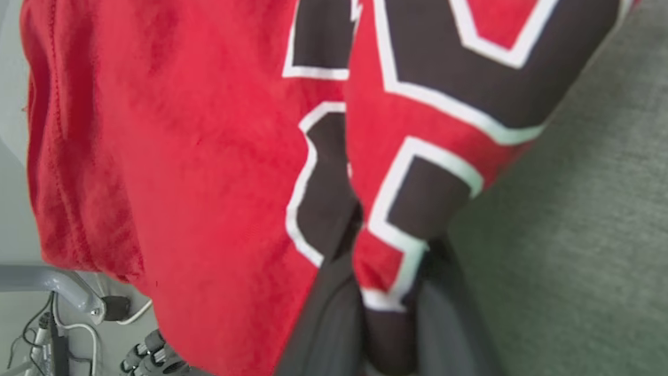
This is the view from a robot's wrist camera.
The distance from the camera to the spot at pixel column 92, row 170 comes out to 200 millimetres.
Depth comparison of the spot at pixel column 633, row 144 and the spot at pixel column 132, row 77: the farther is the spot at pixel column 132, row 77.
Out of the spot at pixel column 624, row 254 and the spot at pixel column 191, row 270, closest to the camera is the spot at pixel column 624, row 254.
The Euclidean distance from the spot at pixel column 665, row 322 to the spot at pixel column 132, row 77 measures 185 millimetres.
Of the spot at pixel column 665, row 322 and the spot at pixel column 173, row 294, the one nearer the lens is the spot at pixel column 665, row 322.
